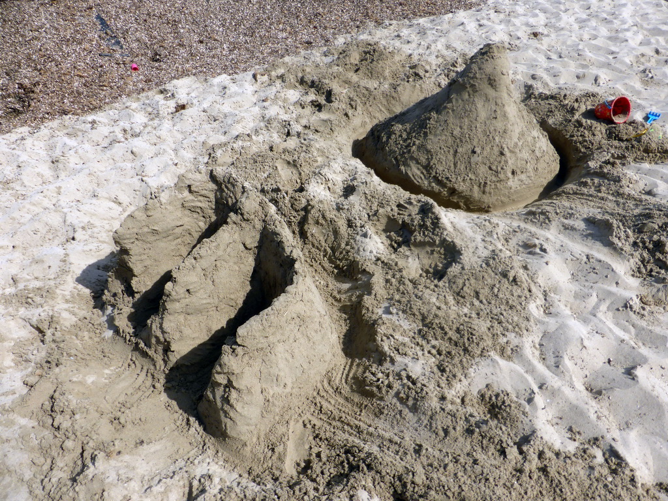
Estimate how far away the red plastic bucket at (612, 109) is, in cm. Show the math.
Opposite edges: (594, 109), (631, 109)
Real span ~ 29.9 cm
Span in pixels = 631 - 594 = 37 px
Focal length ~ 440 px
Depth = focal length * real span / span in pixels = 440 * 29.9 / 37 = 355.6 cm
